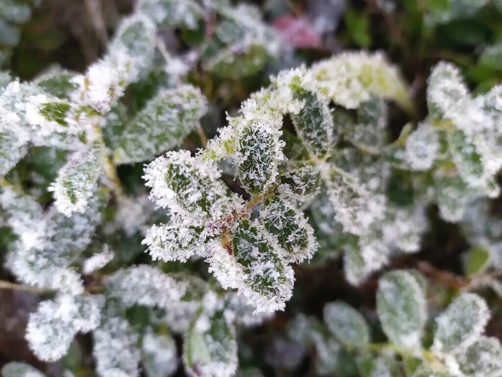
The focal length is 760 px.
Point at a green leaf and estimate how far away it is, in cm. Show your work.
Location: (261, 268)
Edges: (243, 218), (277, 308)
Apparent size = sqrt((277 - 243)**2 + (308 - 218)**2) = 96 px
Real size ~ 1.8 cm
Depth = focal length * real size / apparent size = 760 * 1.8 / 96 = 14.2 cm
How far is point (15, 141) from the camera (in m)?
0.162
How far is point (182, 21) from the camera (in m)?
0.197
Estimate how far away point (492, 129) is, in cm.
17.2
